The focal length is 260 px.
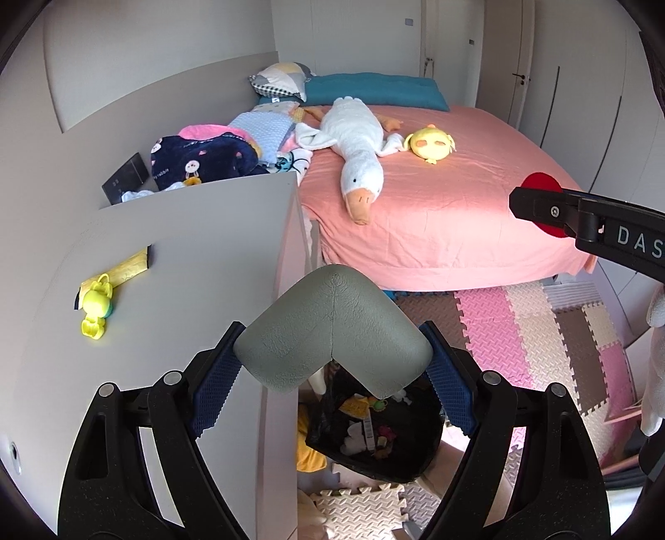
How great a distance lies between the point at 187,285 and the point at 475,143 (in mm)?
1491

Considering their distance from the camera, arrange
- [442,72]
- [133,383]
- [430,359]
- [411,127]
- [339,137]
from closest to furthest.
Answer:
[430,359]
[133,383]
[339,137]
[411,127]
[442,72]

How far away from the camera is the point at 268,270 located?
25.6cm

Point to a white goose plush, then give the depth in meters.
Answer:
[357, 154], 0.818 meters

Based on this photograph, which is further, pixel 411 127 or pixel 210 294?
pixel 411 127

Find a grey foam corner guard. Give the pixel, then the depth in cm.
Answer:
(332,328), 9.0 cm

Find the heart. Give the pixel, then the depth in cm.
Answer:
[540,182], 11.3 cm

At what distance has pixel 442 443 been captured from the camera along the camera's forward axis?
1.736ft

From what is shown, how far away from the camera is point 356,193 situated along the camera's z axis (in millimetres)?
736

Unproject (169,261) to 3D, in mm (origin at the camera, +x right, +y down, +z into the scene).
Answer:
(-204, -5, 270)

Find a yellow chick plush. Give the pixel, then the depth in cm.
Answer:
(430, 143), 93.5 cm

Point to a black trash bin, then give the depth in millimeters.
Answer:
(378, 438), 685 millimeters

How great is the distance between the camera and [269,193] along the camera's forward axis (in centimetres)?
34.7

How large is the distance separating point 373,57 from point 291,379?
10.084 ft

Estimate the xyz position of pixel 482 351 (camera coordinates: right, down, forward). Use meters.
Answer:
(0.607, 0.356, 0.882)

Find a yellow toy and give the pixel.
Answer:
[96,305]

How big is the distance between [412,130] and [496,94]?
209.8 centimetres

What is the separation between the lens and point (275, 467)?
0.166 meters

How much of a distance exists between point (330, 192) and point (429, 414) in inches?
30.64

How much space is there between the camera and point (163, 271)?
10.19 inches

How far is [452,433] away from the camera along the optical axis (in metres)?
0.693

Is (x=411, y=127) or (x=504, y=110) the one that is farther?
(x=504, y=110)

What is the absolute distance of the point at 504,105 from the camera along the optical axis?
194.7 centimetres
